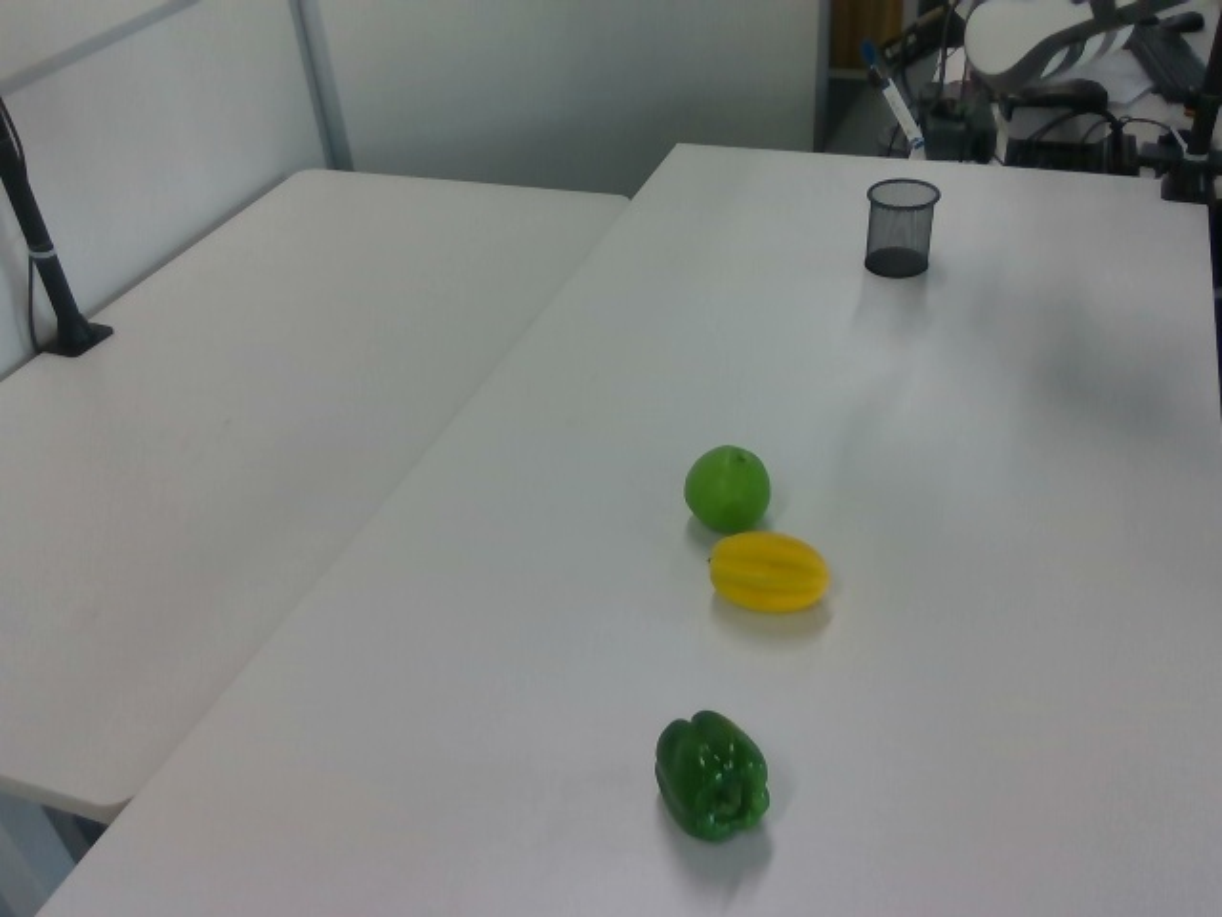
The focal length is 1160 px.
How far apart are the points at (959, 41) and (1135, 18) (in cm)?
28.6
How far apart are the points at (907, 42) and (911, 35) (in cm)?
0.9
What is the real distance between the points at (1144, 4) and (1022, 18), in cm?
11.2
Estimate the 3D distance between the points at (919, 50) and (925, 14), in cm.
5.6
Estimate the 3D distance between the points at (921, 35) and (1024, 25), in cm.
23.2
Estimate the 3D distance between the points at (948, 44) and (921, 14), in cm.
4.4
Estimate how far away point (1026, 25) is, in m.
1.064
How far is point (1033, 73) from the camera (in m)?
1.095
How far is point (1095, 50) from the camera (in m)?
1.123
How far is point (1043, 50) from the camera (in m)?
1.068
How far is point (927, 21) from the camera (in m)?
1.269
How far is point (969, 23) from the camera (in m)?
1.112
